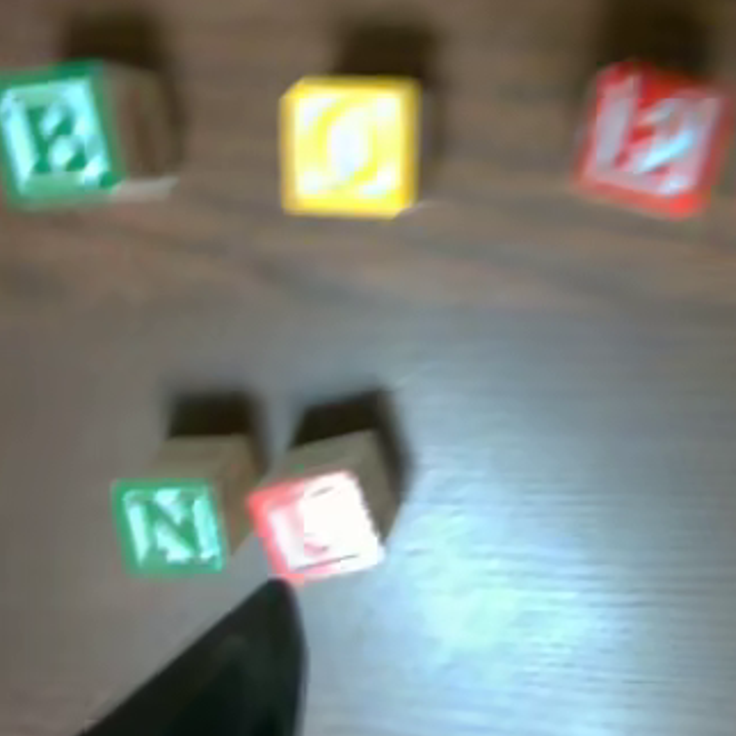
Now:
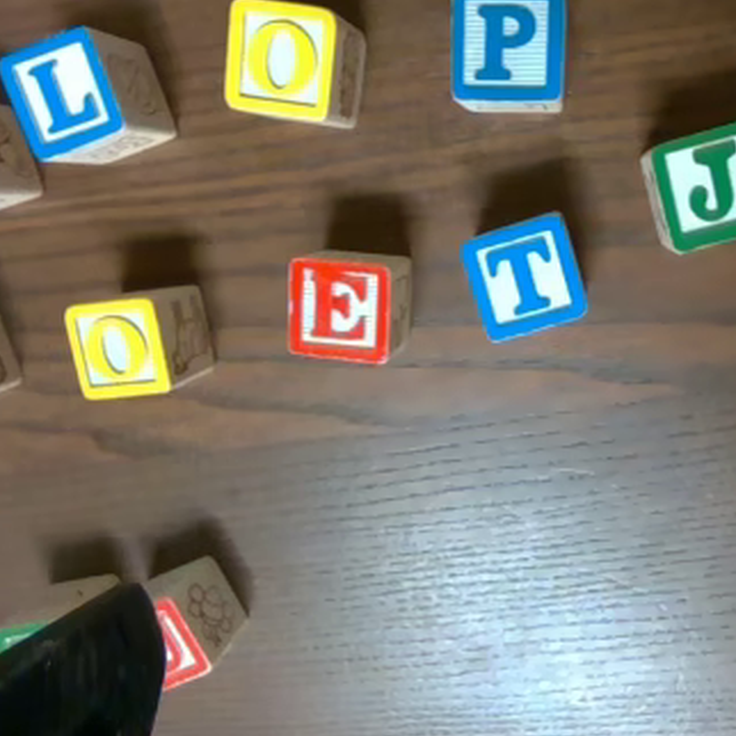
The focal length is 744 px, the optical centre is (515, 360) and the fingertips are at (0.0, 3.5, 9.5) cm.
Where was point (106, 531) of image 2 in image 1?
[248, 384]
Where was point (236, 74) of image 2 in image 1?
out of view
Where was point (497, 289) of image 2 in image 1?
out of view
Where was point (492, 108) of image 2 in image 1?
out of view
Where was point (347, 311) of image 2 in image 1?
[653, 146]
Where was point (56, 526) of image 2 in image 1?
[186, 371]
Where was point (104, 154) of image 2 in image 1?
out of view
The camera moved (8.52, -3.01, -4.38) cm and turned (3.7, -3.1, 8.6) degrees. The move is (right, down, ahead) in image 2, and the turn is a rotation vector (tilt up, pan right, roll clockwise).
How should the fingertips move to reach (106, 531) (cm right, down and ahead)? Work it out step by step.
In image 1: (248, 384)
Lens distortion: small
With the camera's turn undone = (248, 384) rotated by (-3.7, 3.1, -8.6) degrees = (301, 468)
Shift in x = 301 - 106 = 195 px
Pixels from centre = 301 - 515 = -214 px
Depth = (focal length * move right - pixels from centre * move ahead) / shift = (744 * 8.52 - (-214) * (-4.38)) / 195 = (6338.88 - 937.32) / 195 = 5401.56 / 195 = 27.7 cm
Right of the camera ≈ -15.4 cm
Down from the camera ≈ 6.4 cm
Offset = (right, down, depth) - fingertips = (-15.4, 6.4, 27.7) - (0.0, 3.5, 9.5) = (-15.4, 2.9, 18.2) cm
Between the fingers? no
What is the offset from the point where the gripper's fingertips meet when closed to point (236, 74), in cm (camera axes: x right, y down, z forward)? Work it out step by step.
In image 1: out of view, so can't triangulate
Depth ≈ 20.4 cm
Right of the camera = (x - centre x) * depth / focal length = (236 - 515) * 20.4 / 744 = -7.6 cm
Down from the camera = (y - centre y) * depth / focal length = (74 - 360) * 20.4 / 744 = -7.8 cm
Offset = (right, down, depth) - fingertips = (-7.6, -7.8, 20.4) - (0.0, 3.5, 9.5) = (-7.6, -11.3, 10.9) cm
Between the fingers? no
